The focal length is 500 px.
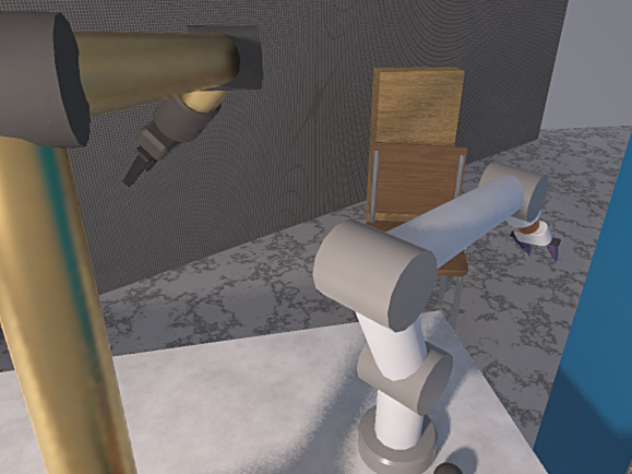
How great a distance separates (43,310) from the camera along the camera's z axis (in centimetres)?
28.8

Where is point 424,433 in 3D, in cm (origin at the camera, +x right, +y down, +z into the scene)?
(15.6, 28.1, 71.4)

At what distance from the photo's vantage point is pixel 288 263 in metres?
2.936

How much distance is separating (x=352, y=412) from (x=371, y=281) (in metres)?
0.402

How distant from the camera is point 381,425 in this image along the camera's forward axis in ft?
2.264

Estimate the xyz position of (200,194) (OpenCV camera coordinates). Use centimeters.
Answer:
(-62.5, -23.0, 281.3)

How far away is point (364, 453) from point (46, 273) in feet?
1.806

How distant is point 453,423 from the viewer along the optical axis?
770 millimetres

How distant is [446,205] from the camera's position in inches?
25.46

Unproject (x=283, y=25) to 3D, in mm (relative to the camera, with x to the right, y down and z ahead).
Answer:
(-171, -1130, 2714)

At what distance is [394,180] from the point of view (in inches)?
90.14

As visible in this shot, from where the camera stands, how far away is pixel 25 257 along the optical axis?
0.275 metres

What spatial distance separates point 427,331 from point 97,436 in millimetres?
724

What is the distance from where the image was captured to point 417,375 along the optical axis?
60.6cm

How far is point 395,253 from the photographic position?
470 mm
